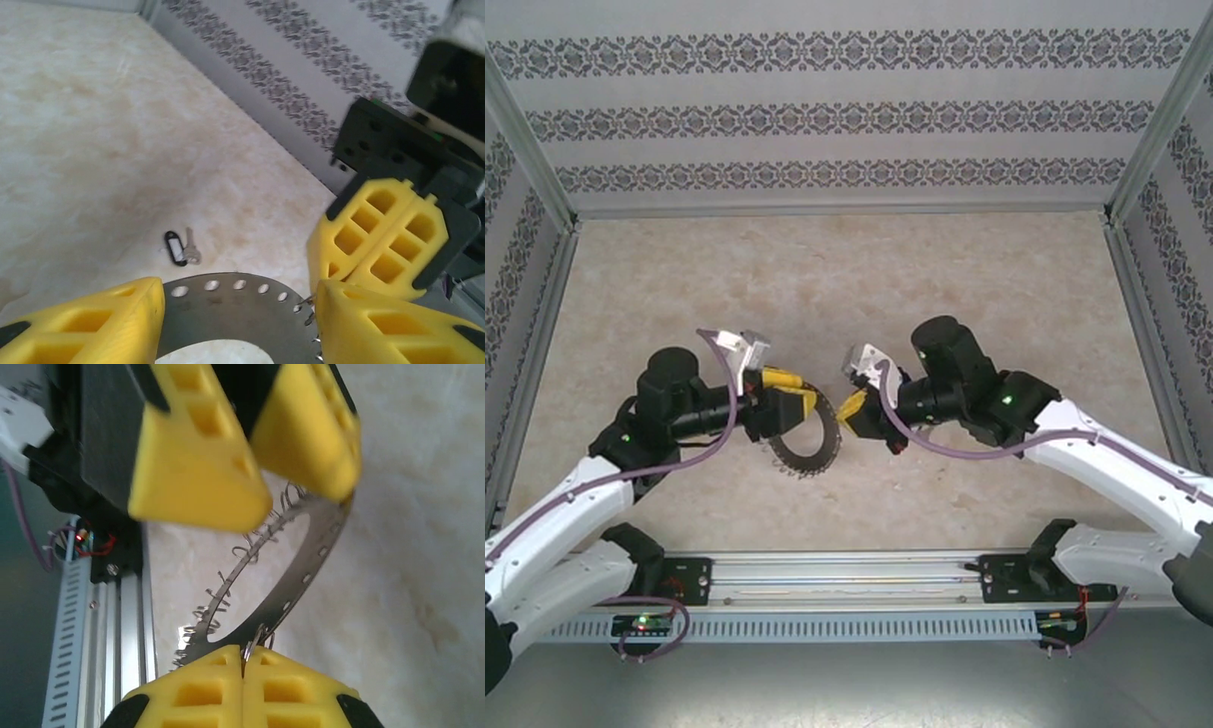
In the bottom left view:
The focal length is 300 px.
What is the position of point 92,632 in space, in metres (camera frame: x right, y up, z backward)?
(-0.179, -0.099, -0.353)

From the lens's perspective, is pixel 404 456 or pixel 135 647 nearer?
pixel 135 647

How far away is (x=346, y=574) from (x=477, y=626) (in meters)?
0.122

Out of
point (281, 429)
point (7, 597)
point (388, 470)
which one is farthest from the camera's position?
point (7, 597)

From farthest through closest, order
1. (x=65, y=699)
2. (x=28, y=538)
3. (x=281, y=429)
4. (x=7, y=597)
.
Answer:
(x=28, y=538) → (x=7, y=597) → (x=65, y=699) → (x=281, y=429)

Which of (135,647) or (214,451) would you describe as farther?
(135,647)

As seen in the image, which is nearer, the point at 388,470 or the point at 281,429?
the point at 281,429

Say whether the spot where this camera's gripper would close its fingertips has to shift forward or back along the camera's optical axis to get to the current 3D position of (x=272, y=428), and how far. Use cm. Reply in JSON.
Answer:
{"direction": "forward", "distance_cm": 4.1}

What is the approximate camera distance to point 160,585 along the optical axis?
0.367 meters

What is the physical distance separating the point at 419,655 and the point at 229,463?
27.6cm

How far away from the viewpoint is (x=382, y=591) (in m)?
0.303

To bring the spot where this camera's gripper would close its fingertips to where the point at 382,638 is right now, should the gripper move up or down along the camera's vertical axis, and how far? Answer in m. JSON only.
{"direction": "down", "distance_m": 0.049}

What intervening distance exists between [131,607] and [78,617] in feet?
0.236

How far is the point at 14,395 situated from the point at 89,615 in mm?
251

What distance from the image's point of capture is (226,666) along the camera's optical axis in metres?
0.077

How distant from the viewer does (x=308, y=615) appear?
0.308 m

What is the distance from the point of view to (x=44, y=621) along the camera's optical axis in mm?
377

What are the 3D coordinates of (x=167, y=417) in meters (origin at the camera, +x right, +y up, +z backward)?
(-0.017, 0.031, -0.069)

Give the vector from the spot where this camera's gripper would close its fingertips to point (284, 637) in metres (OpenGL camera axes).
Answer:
(0.042, -0.054, -0.208)

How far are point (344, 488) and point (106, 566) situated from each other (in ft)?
1.167

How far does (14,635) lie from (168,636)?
0.213 meters

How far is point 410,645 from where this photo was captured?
0.891 ft

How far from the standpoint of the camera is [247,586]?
0.340 m

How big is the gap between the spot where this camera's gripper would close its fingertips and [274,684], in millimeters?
23

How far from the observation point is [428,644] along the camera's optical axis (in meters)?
0.269

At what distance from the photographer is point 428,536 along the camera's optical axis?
323 mm

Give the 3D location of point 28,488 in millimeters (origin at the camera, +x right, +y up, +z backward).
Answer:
(-391, 112, -537)
